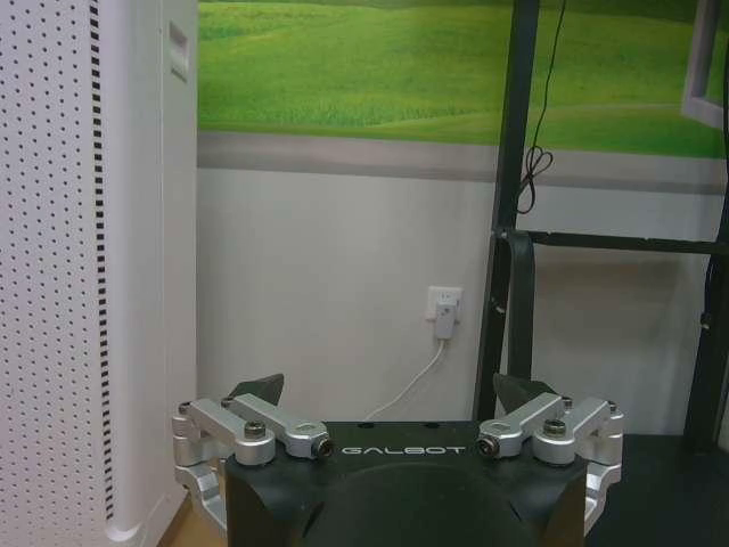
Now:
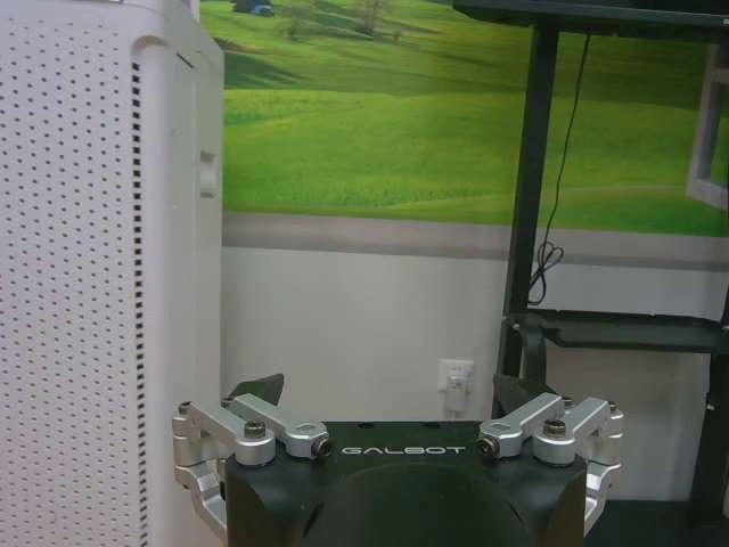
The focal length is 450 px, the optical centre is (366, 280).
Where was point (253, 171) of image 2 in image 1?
[234, 89]
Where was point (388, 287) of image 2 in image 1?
[374, 211]
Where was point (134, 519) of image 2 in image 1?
[95, 395]
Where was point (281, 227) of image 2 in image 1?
[264, 147]
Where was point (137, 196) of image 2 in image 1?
[94, 39]
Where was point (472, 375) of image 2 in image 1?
[461, 303]
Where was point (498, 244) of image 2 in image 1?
[486, 165]
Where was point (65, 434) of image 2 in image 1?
[19, 300]
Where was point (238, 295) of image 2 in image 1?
[219, 220]
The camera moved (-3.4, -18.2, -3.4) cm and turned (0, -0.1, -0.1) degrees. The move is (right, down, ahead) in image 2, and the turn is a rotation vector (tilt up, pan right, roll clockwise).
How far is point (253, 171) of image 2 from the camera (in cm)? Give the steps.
In image 1: (234, 89)
Lens distortion: small
Corrected for the turn = (234, 89) rotated by (0, 0.1, 0.1) degrees = (235, 89)
Shift in y = 89 − 171 = -82 px
Pixels from centre = 89 − 280 = -191 px
Depth = (focal length × move down − pixels from centre × move ahead) ÷ shift = (450 × (-18.2) − (-191) × (-3.4)) ÷ (-82) = (-8190 − 649.4) ÷ (-82) = -8839.4 ÷ (-82) = 107.8 cm
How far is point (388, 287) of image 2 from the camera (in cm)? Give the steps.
In image 1: (374, 211)
Lens distortion: small
Corrected for the turn = (374, 211) rotated by (0, 0.1, 0.1) degrees = (375, 211)
Shift in y = 211 − 287 = -76 px
Pixels from centre = 211 − 280 = -69 px
Depth = (focal length × move down − pixels from centre × move ahead) ÷ shift = (450 × (-18.2) − (-69) × (-3.4)) ÷ (-76) = (-8190 − 234.6) ÷ (-76) = -8424.6 ÷ (-76) = 110.9 cm
